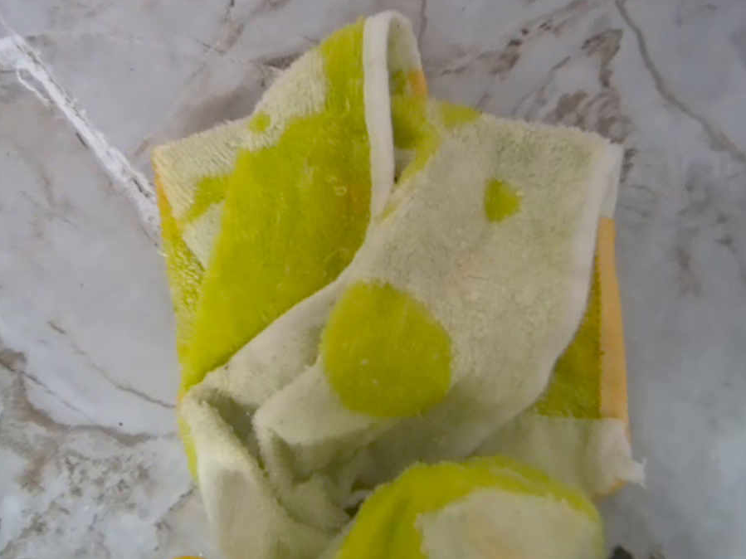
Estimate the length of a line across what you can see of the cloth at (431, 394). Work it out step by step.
Physical size ≈ 12.2 cm
Endpoints: (179, 402), (625, 388)
Size in pixels = sqrt((625 - 179)^2 + (402 - 388)^2) = 446 px
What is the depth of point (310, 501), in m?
0.146
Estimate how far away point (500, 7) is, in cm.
17.6
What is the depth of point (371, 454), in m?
0.148
